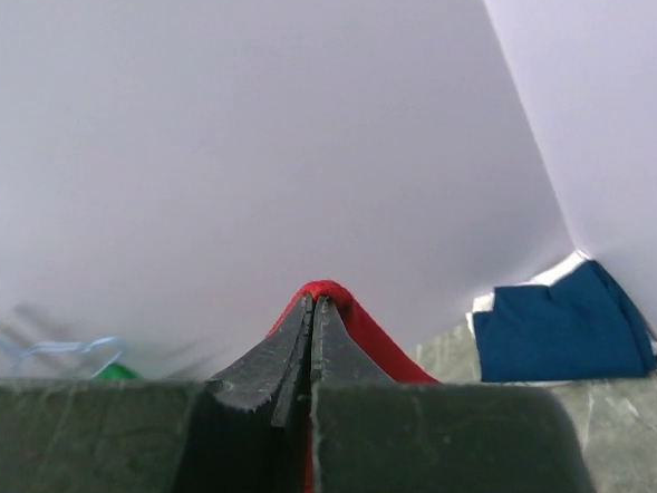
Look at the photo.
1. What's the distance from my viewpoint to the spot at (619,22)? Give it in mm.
about 381 millimetres
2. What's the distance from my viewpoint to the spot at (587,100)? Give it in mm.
about 503 millimetres
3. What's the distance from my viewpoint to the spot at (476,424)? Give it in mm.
about 31 millimetres
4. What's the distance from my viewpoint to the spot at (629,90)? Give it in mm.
about 415 millimetres
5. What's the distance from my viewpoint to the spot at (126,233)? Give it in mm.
about 784 millimetres
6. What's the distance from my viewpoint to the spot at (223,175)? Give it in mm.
about 739 millimetres
